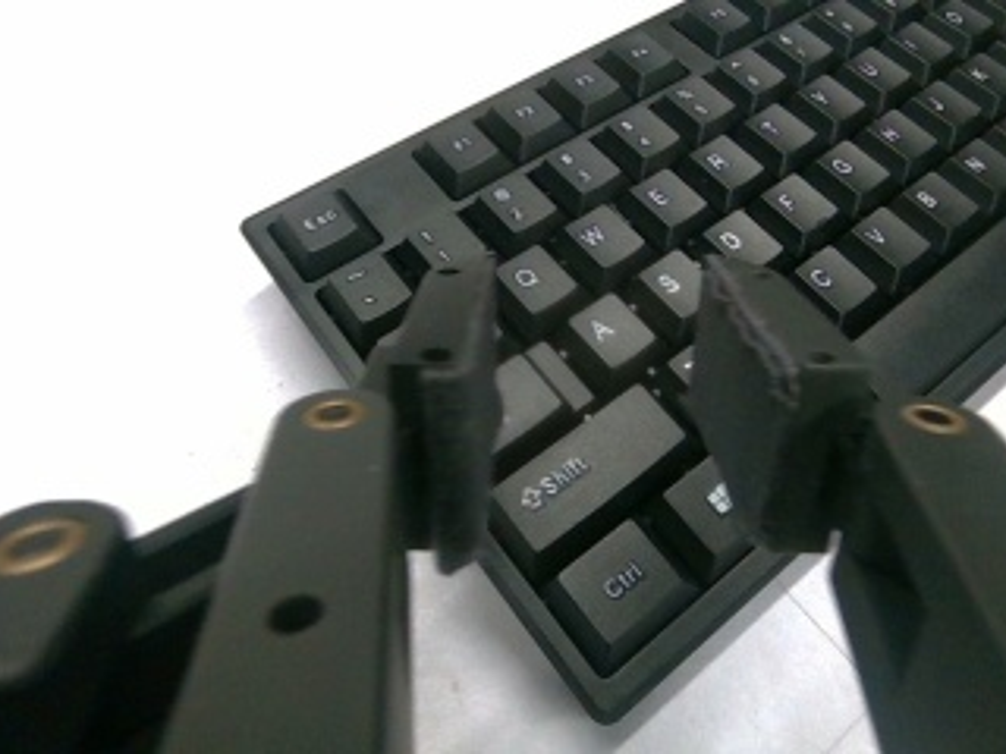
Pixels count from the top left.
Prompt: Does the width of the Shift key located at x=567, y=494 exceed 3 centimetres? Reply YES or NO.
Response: NO.

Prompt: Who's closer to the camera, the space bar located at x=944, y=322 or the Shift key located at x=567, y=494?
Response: The Shift key.

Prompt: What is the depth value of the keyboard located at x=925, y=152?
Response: 6.5 inches.

